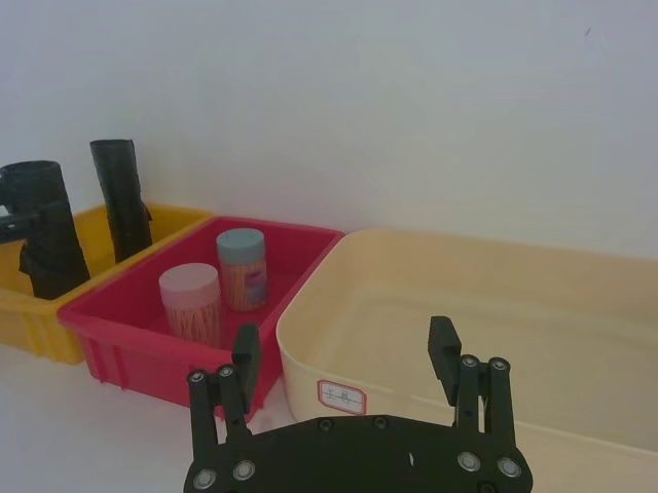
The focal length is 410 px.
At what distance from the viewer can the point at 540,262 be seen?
0.413 metres

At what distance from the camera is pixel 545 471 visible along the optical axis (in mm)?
222

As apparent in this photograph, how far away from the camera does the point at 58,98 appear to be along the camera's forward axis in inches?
21.91

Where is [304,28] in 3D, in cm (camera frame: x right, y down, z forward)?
(-2.1, -22.4, 41.2)

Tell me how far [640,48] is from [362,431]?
15.83 inches

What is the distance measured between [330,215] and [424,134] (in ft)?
0.474

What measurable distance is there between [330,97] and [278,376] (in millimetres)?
289

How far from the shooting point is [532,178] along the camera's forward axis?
404 mm

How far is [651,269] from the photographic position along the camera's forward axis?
38.2cm

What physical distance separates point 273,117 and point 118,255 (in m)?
0.262

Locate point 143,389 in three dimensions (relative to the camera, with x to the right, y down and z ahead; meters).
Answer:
(-0.154, 0.121, 0.340)

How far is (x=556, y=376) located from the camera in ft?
1.176

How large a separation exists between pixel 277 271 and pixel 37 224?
25.2 cm

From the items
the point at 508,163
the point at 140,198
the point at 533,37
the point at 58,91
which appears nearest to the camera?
the point at 533,37

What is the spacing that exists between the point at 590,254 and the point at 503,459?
0.365 m

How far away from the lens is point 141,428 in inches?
12.50

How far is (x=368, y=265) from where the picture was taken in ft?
1.537

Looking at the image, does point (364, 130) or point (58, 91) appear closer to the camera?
point (364, 130)

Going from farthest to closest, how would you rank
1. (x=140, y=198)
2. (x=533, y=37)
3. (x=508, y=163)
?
(x=140, y=198)
(x=508, y=163)
(x=533, y=37)

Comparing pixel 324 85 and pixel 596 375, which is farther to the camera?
pixel 324 85

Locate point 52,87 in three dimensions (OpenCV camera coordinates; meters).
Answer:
(-0.375, -0.219, 0.552)

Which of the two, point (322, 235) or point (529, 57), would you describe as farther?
point (322, 235)

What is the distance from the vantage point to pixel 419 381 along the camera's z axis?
14.16 inches
